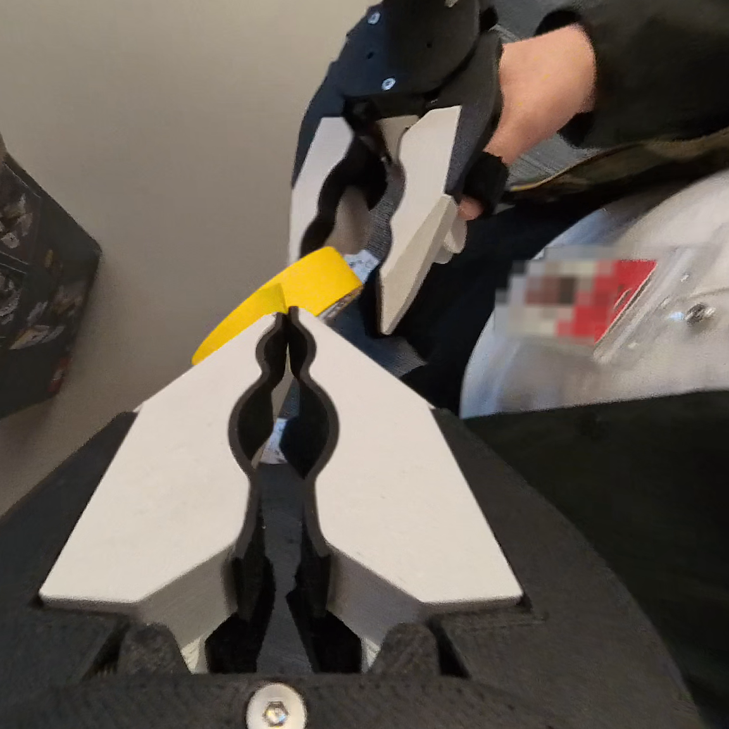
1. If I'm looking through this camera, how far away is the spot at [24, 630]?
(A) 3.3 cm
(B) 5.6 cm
(B)
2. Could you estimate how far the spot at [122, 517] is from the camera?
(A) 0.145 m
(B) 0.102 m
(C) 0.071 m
(C)
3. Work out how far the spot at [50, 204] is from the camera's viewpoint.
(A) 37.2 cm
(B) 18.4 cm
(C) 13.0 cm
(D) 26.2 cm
(D)
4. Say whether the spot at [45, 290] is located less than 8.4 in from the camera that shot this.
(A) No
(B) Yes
(A)
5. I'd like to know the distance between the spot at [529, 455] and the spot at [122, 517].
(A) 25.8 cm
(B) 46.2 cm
(A)
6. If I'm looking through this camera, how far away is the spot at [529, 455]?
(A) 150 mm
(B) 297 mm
(B)
